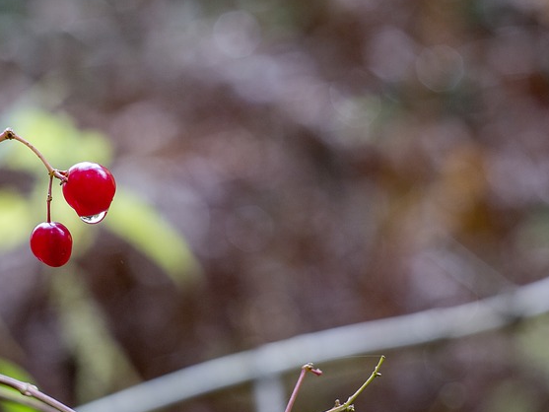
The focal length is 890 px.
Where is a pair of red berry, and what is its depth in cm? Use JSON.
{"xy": [85, 203], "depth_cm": 13.6}
